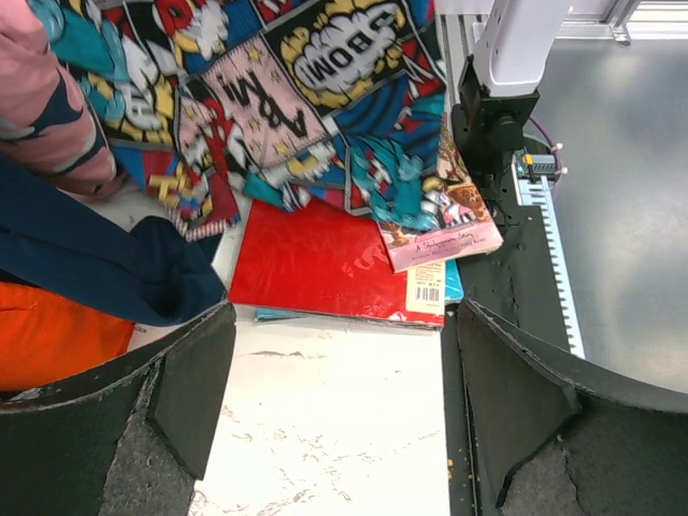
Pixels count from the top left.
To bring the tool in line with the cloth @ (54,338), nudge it left.
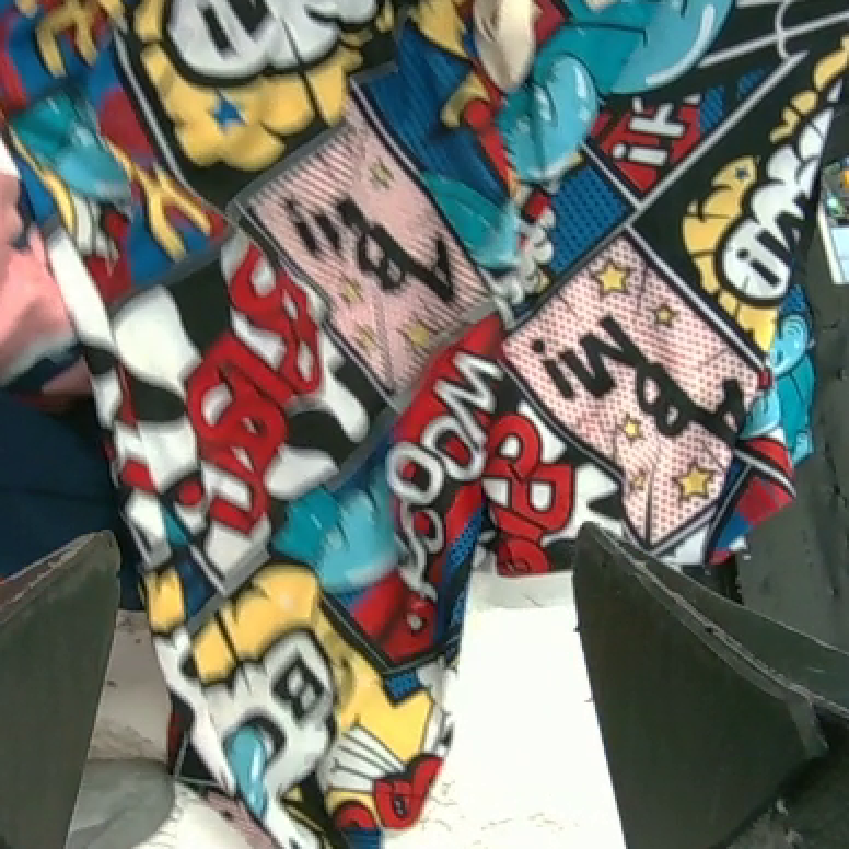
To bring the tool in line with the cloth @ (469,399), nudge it right.
